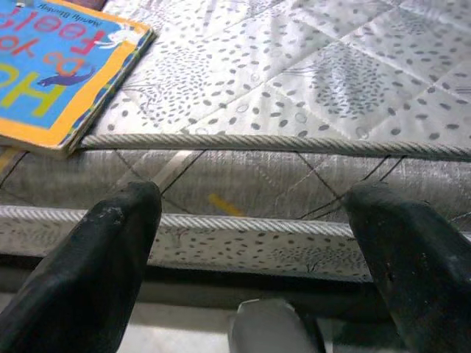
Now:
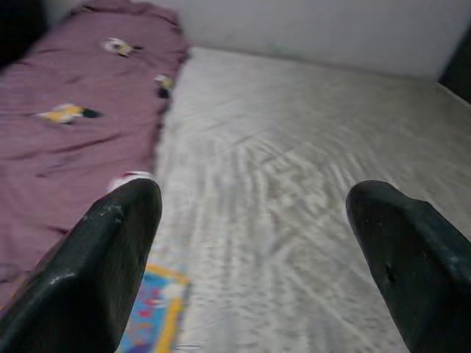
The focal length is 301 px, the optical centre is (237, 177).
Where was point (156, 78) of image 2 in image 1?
out of view
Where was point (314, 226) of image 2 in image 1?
out of view
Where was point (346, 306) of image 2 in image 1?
[389, 43]
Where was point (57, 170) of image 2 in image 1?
out of view
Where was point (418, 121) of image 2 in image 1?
out of view
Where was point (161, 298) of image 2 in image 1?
[109, 41]
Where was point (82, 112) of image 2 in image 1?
out of view
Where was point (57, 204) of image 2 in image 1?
out of view
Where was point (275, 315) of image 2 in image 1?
[270, 55]
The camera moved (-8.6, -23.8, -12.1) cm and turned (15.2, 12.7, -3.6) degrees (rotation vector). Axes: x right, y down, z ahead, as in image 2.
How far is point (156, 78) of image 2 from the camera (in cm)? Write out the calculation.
Match in image 1: out of view, so can't triangulate
Estimated depth ≈ 91.7 cm
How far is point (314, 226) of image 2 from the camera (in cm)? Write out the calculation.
Match in image 1: out of view, so can't triangulate
Estimated depth ≈ 58.5 cm
